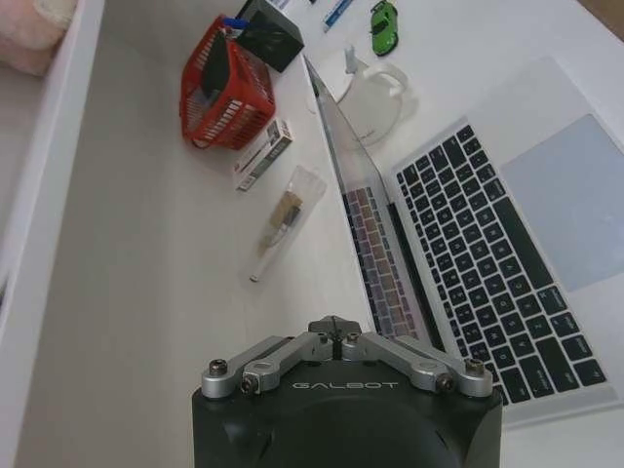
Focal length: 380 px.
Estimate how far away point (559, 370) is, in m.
0.30
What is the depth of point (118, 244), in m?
0.55
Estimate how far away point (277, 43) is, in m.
0.71
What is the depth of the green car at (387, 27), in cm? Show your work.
Actual size ≈ 3.7 cm
Edges: (372, 28), (397, 27)
Size in pixels = sqrt((397 - 372)^2 + (28 - 27)^2) = 25 px
Distance from the camera = focal length * actual size / size in pixels = 380 * 3.7 / 25 = 56.2 cm
